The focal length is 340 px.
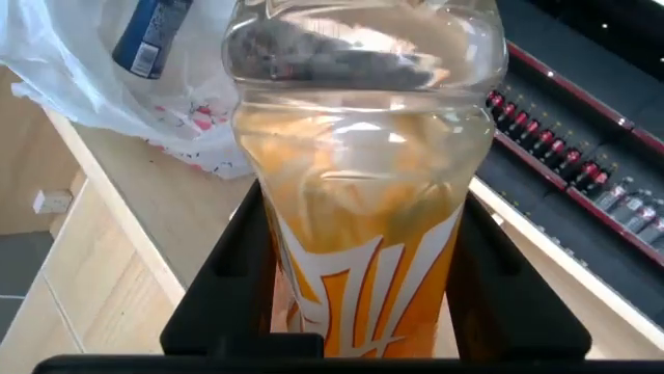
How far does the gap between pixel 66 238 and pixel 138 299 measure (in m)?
0.118

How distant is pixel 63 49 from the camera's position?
0.281 m

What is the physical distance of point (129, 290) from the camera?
27.7 centimetres

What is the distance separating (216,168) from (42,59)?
0.576 ft

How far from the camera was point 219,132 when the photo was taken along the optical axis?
347 millimetres

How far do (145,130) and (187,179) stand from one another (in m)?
0.084

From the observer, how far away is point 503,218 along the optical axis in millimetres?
506

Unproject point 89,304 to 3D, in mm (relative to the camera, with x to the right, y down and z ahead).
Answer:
(-220, 106, 307)

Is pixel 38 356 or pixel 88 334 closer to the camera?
pixel 88 334

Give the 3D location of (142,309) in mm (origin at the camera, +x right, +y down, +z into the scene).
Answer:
(-150, 97, 269)

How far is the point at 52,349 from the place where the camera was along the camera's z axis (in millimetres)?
348

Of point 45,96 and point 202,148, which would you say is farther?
point 202,148

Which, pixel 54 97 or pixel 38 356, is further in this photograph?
pixel 38 356

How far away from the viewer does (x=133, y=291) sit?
273mm

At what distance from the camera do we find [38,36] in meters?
0.278

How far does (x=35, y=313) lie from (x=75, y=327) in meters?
0.082

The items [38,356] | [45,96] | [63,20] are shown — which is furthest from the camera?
[38,356]

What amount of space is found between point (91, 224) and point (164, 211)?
67mm

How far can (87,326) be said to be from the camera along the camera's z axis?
12.23 inches

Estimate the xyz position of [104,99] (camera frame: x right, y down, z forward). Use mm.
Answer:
(-187, -73, 277)

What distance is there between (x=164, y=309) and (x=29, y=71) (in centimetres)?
20.4

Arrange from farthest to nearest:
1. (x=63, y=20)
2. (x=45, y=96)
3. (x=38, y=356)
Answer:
1. (x=38, y=356)
2. (x=63, y=20)
3. (x=45, y=96)

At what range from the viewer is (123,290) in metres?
0.280
